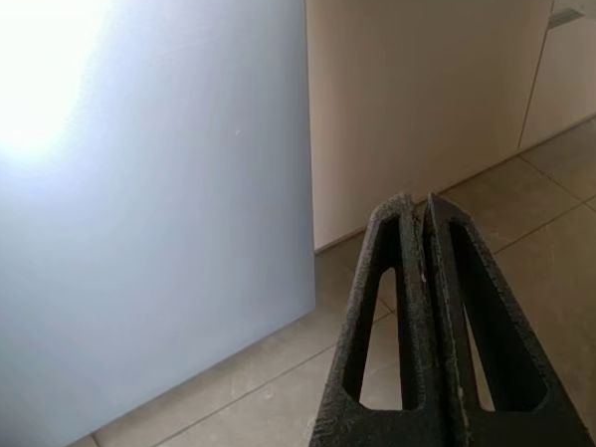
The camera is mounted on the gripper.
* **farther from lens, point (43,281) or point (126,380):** point (126,380)
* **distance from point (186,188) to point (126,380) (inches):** 14.7
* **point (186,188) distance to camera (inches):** 36.6
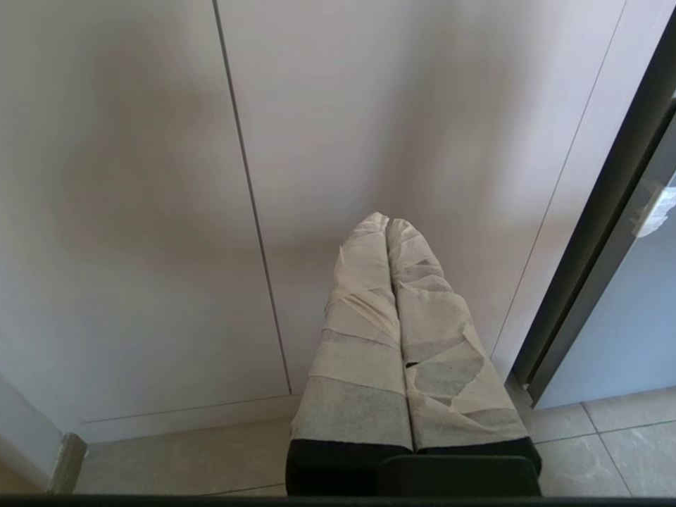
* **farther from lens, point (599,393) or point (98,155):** point (599,393)
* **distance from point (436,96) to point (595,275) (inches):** 18.1
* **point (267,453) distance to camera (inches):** 40.8
